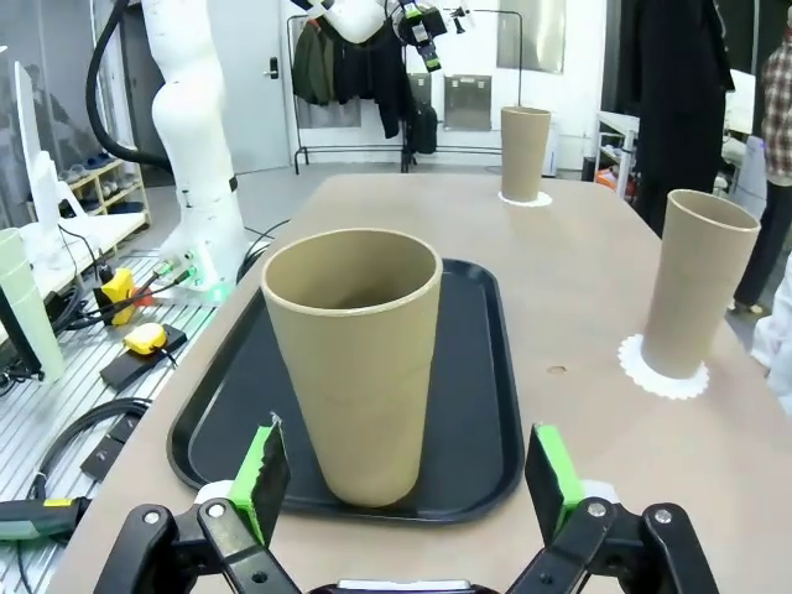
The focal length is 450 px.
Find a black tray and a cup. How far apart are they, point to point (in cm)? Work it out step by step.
Black tray: at (474, 451), depth ≈ 30.8 cm
Cup: at (350, 293), depth ≈ 26.3 cm
Difference across the image ≈ 13.8 cm
Depth difference = 30.8 - 26.3 = 4.5 cm
Distance = √(difference across the image² + depth difference²) = √(13.8² + 4.5²) = 14.5 cm
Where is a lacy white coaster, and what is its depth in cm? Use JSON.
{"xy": [672, 389], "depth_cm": 34.8}
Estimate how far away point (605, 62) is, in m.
3.326
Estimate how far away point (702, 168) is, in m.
1.693
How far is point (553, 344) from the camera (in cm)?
41.2
